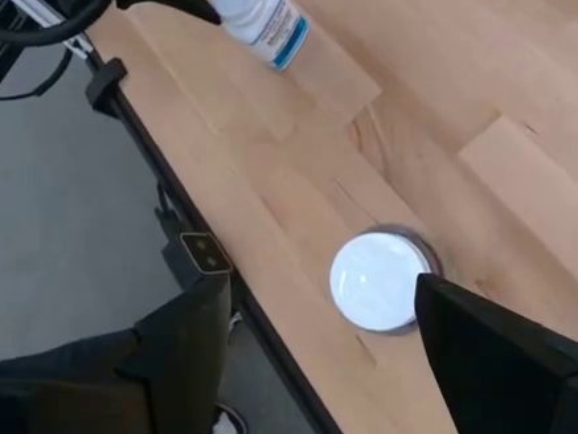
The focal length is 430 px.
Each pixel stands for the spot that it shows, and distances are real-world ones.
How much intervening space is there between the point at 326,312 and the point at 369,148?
0.137 m

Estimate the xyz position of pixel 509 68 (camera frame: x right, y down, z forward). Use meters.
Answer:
(0.158, -0.107, 0.304)

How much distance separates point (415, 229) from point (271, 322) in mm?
143

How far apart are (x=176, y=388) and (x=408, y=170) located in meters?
0.289

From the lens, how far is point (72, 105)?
6.198ft

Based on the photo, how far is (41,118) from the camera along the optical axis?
197.9cm

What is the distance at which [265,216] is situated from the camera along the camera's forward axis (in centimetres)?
38.0

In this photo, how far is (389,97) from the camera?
0.341m

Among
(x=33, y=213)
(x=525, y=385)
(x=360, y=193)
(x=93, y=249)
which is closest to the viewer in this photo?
(x=525, y=385)

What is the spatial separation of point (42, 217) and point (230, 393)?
3.993 ft

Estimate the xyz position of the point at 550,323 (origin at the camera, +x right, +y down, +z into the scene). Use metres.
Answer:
(0.171, 0.069, 0.277)

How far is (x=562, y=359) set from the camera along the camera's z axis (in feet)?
0.208

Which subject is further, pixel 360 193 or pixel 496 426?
pixel 360 193

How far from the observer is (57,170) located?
1884mm

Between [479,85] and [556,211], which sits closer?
[556,211]

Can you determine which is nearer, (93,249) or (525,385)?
(525,385)

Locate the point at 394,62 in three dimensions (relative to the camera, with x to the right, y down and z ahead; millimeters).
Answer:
(85, -124, 342)

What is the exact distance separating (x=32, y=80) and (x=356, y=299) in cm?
219.3

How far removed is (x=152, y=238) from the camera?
1.586 meters

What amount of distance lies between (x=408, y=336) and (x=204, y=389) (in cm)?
26.2

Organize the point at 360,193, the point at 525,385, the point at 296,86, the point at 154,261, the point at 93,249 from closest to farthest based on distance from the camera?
the point at 525,385, the point at 360,193, the point at 296,86, the point at 154,261, the point at 93,249

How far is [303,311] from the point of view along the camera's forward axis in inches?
13.95

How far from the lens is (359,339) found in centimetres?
33.1
